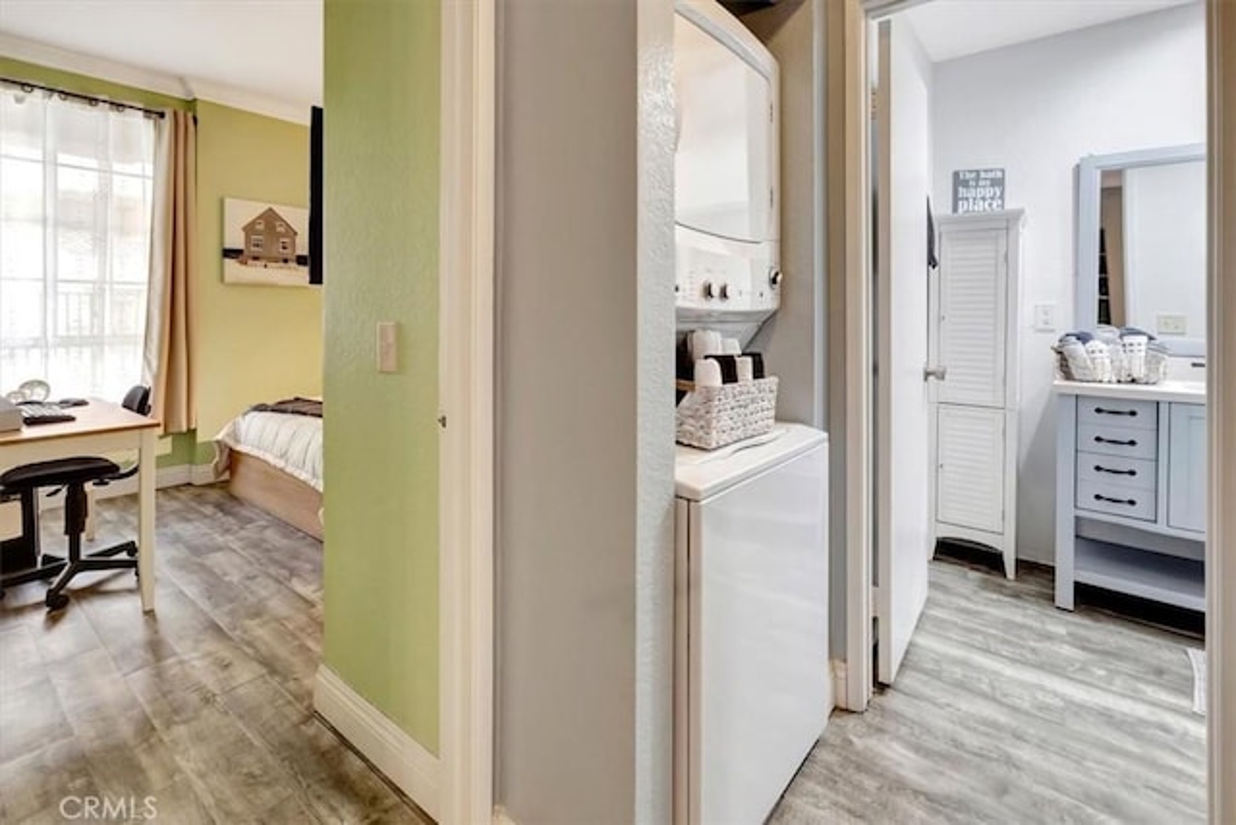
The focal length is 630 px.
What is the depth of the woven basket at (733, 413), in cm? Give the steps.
Edges: (675, 422), (776, 409)
Real size: about 22.9 cm
Size in the image = sqrt((776 - 675)^2 + (422 - 409)^2) = 102 px
Distance = focal length * real size / size in the image = 630 * 22.9 / 102 = 141.4 cm
